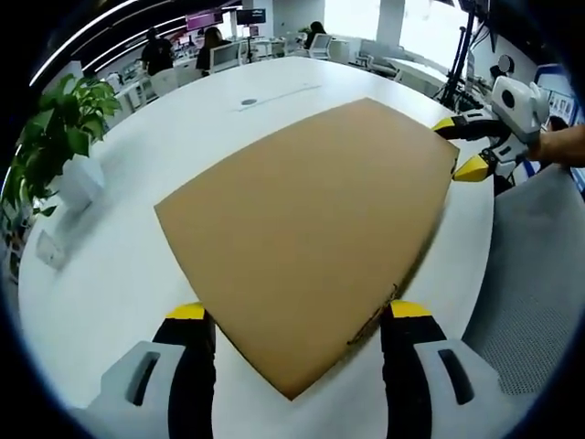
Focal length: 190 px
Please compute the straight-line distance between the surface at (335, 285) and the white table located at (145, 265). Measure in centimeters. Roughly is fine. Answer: 23 centimeters
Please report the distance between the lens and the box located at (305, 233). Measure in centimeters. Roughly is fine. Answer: 10 centimeters
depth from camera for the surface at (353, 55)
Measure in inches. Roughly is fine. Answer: 131 inches
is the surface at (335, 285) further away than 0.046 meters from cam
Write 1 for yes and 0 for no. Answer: 1
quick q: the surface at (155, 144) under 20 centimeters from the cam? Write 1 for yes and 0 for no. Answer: 0
